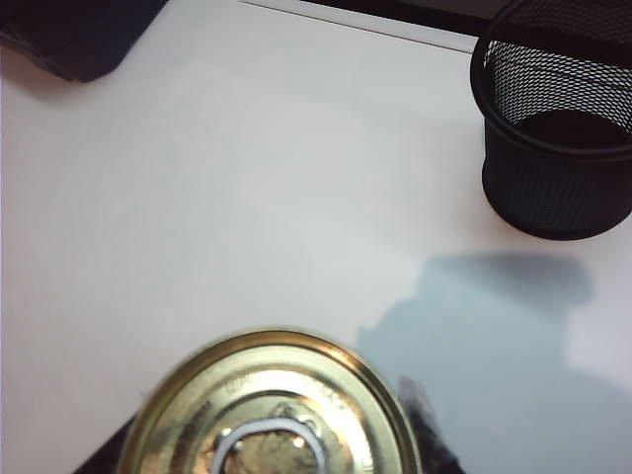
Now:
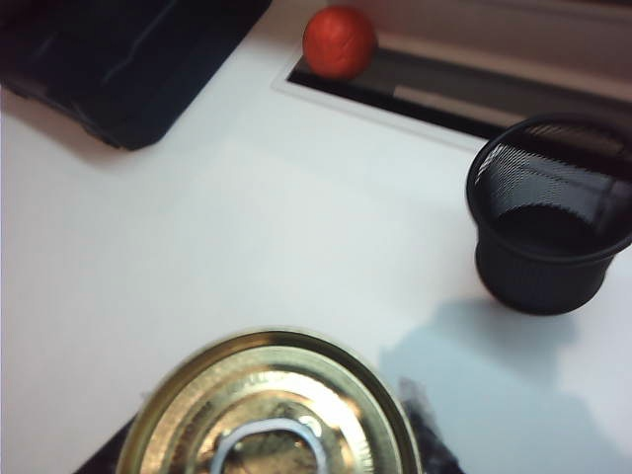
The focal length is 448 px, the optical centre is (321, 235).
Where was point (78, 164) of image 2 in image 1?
[29, 103]
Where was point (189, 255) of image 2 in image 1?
[151, 196]
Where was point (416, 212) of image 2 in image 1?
[412, 131]
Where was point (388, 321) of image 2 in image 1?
[380, 258]
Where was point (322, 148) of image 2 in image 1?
[300, 64]
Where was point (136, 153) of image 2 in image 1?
[91, 85]
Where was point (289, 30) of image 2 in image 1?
out of view
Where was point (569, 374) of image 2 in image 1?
[599, 310]
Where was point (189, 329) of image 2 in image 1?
[153, 278]
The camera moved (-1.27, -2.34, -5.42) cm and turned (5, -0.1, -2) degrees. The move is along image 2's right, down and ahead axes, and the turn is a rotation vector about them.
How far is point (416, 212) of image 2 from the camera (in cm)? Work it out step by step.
Same point in image 1: (412, 131)
Lens distortion: small
With the camera's turn undone = (412, 131) rotated by (-5, 0.1, 2) degrees = (414, 175)
Disparity in y = 175 - 212 = -37 px
Pixels from centre = 175 - 235 = -60 px
Depth = (focal length * move down - pixels from centre * move ahead) / disparity = (448 * (-2.34) - (-60) * (-5.42)) / (-37) = (-1048.32 - 325.2) / (-37) = -1373.52 / (-37) = 37.1 cm
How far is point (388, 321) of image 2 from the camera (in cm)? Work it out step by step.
Same point in image 1: (380, 258)
Lens distortion: small
With the camera's turn undone = (380, 258) rotated by (-5, 0.1, 2) degrees = (380, 300)
Disparity in y = 300 - 321 = -21 px
Pixels from centre = 300 - 235 = 65 px
Depth = (focal length * move down - pixels from centre * move ahead) / disparity = (448 * (-2.34) - 65 * (-5.42)) / (-21) = (-1048.32 - (-352.3)) / (-21) = -696.02 / (-21) = 33.1 cm
